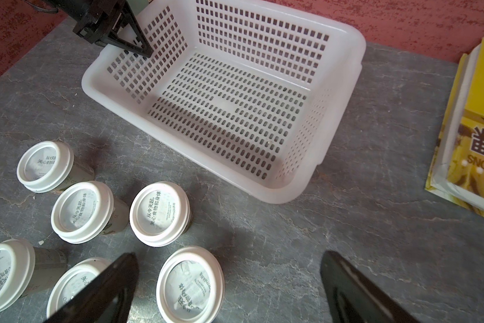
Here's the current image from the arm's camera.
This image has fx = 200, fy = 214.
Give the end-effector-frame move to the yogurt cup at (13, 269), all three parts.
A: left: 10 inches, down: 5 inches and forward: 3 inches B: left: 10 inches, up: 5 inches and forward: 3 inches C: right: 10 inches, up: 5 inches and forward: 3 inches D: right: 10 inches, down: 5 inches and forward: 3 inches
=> A
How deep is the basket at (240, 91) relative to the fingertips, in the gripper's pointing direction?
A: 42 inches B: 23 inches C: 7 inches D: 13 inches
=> D
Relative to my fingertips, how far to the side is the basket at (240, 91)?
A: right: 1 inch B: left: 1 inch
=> A
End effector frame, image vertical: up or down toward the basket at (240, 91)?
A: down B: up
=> B
